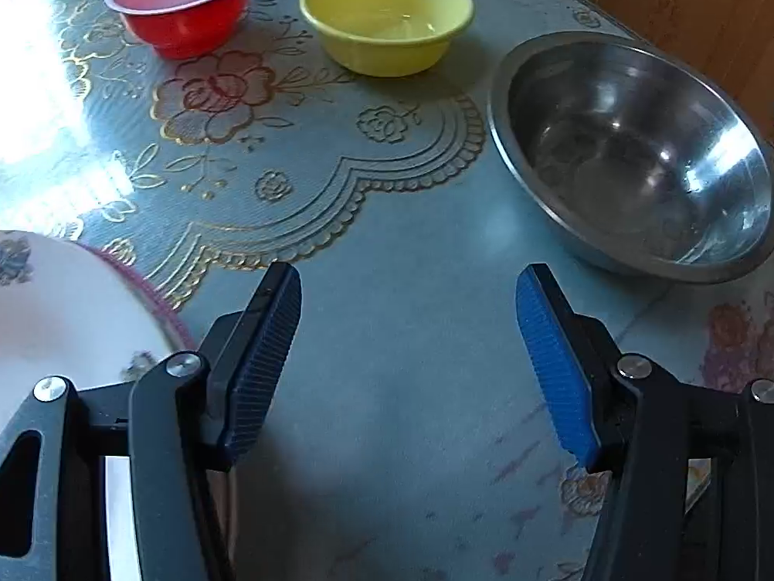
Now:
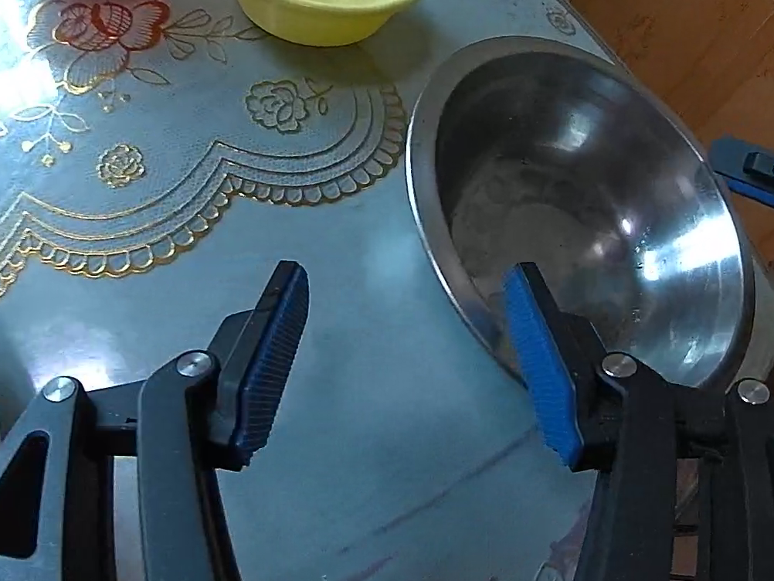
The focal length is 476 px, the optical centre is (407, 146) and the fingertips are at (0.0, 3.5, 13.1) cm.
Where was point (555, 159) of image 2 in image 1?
[598, 122]
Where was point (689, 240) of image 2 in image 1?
[718, 152]
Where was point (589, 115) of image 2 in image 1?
[617, 82]
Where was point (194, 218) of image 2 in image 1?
[339, 212]
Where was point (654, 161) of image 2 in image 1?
[675, 102]
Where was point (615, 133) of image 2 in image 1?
[640, 90]
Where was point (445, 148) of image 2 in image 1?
[515, 130]
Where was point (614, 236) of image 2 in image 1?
[661, 170]
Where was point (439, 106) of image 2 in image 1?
[503, 101]
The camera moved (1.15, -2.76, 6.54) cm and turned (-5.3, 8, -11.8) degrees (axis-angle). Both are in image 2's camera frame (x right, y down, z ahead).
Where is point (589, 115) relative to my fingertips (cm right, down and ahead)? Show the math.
Same point in image 1: (617, 82)
Lens distortion: noticeable, but triangulation still works here
Without the rotation = (617, 82) rotated by (5.3, -8, 11.8) degrees = (557, 77)
Shift in y = 77 - 115 = -38 px
Pixels from centre = 77 - 146 = -69 px
Depth = (focal length * move down - pixels from centre * move ahead) / shift = (476 * (-2.76) - (-69) * 6.54) / (-38) = (-1313.76 - (-451.26)) / (-38) = -862.5 / (-38) = 22.7 cm
Right of the camera ~ 9.2 cm
Down from the camera ~ -1.6 cm
Offset = (right, down, depth) - fingertips = (9.2, -1.6, 22.7) - (0.0, 3.5, 13.1) = (9.2, -5.1, 9.6) cm
Would the fingertips close on that exact spot? no
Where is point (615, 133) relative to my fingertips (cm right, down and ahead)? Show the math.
Same point in image 1: (640, 90)
Lens distortion: noticeable, but triangulation still works here
Without the rotation = (640, 90) rotated by (5.3, -8, 11.8) degrees = (575, 90)
Shift in y = 90 - 133 = -43 px
Pixels from centre = 90 - 146 = -56 px
Depth = (focal length * move down - pixels from centre * move ahead) / shift = (476 * (-2.76) - (-56) * 6.54) / (-43) = (-1313.76 - (-366.24)) / (-43) = -947.52 / (-43) = 22.0 cm
Right of the camera ~ 10.3 cm
Down from the camera ~ -0.7 cm
Offset = (right, down, depth) - fingertips = (10.3, -0.7, 22.0) - (0.0, 3.5, 13.1) = (10.3, -4.2, 8.9) cm
Would the fingertips close on that exact spot? no
